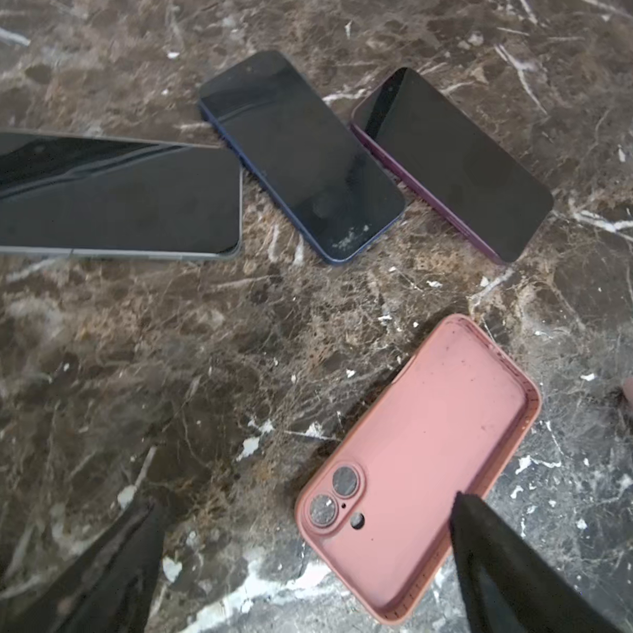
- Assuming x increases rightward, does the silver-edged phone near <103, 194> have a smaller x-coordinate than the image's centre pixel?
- yes
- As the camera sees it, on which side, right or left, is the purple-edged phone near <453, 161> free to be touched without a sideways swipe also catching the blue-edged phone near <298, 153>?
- right
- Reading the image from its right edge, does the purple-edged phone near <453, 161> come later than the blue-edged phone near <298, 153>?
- no
